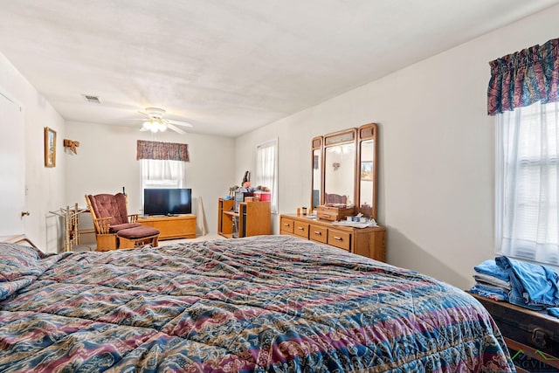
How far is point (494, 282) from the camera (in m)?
1.873
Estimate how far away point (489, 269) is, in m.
1.914
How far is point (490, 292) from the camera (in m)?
1.860
